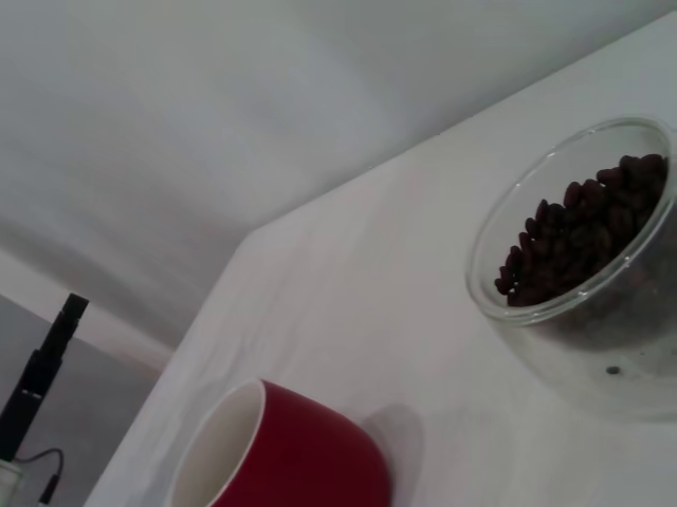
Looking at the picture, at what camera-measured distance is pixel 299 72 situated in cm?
57.9

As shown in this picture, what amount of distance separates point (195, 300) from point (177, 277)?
0.078 metres

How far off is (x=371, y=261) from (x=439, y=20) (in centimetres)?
18.9

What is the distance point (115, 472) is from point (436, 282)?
50.4cm

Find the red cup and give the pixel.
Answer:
[280, 450]

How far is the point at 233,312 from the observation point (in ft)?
2.435

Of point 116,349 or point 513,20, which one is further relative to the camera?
point 116,349

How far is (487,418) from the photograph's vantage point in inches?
12.03

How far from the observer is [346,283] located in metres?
0.532

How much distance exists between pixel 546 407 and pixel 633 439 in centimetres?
4.7

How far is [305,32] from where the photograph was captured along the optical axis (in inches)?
21.15

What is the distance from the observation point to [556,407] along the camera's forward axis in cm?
27.6

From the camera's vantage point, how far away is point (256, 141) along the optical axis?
69.3cm

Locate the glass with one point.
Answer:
(591, 265)

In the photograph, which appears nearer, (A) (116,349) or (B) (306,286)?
(B) (306,286)

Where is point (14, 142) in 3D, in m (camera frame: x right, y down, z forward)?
(-0.463, -0.158, 0.903)

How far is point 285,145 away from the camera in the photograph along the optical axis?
2.226ft

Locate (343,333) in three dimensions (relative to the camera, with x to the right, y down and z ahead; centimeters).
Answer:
(-0.2, 5.9, 48.3)

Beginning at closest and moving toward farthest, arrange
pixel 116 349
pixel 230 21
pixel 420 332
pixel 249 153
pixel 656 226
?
1. pixel 656 226
2. pixel 420 332
3. pixel 230 21
4. pixel 249 153
5. pixel 116 349
